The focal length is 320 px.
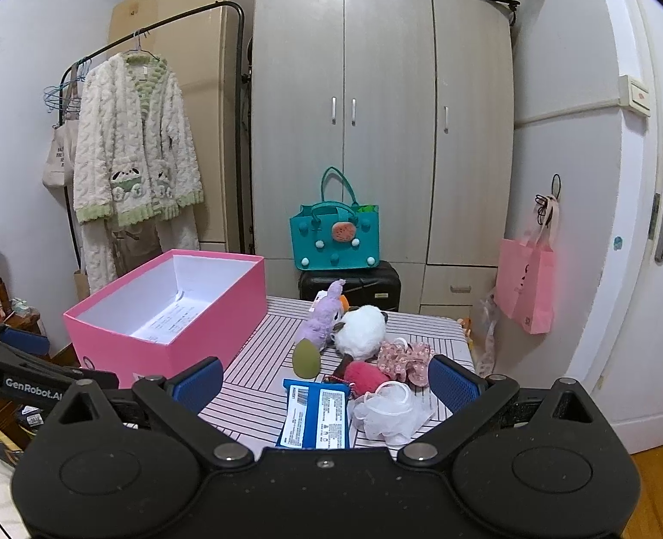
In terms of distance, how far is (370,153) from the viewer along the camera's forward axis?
115.2 centimetres

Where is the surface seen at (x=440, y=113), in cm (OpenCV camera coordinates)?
(42.1, -60.6, 108.2)

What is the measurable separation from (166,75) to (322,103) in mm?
643

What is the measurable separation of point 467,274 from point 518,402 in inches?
53.11

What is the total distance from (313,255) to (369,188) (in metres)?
0.35

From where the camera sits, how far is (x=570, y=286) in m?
0.74

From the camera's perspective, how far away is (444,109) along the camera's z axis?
107.5cm

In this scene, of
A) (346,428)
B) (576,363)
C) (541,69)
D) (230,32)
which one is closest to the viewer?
(346,428)

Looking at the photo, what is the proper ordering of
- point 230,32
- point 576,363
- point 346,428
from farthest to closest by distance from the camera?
1. point 230,32
2. point 576,363
3. point 346,428

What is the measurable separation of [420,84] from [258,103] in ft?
2.03

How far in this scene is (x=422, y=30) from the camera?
3.150 ft

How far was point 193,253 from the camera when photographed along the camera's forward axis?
0.57 meters

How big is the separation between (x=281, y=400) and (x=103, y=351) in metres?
0.24

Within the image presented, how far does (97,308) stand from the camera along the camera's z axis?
0.39 meters

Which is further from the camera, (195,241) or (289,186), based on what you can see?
(195,241)

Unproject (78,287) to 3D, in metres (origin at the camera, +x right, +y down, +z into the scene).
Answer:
(-1.229, 0.071, 1.199)

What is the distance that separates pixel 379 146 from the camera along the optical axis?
3.747 feet

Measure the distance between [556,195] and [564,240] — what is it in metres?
0.16

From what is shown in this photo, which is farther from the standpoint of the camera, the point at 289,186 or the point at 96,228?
the point at 289,186

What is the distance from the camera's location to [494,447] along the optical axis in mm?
52

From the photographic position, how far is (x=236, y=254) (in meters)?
0.55

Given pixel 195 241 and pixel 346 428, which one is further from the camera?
pixel 195 241

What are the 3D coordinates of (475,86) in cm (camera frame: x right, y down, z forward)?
(57.5, -73.6, 103.0)
